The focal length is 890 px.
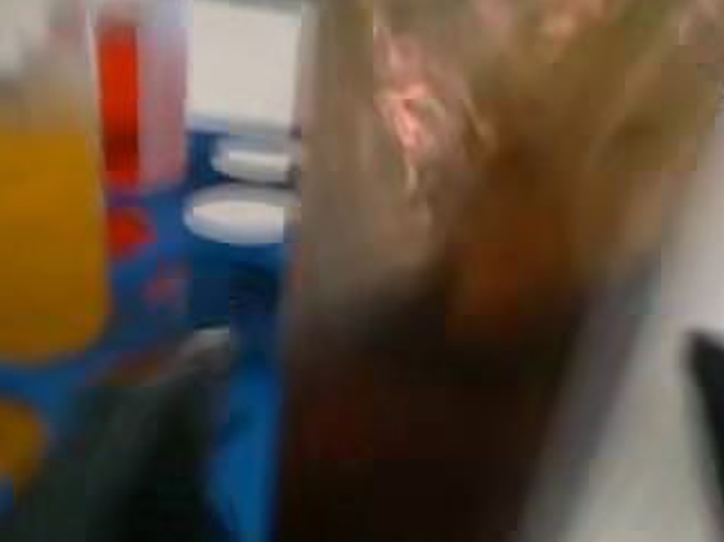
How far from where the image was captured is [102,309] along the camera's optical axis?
0.177m

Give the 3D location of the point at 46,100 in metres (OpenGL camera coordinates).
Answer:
(-0.052, 0.028, -0.148)

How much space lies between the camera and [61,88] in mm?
149

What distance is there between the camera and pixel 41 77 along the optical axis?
145 millimetres

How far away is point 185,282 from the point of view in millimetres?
206

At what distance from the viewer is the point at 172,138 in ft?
0.772

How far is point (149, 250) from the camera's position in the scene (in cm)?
21.6

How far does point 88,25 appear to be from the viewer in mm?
150

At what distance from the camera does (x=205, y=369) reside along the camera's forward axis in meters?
0.095

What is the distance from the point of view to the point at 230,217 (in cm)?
23.3
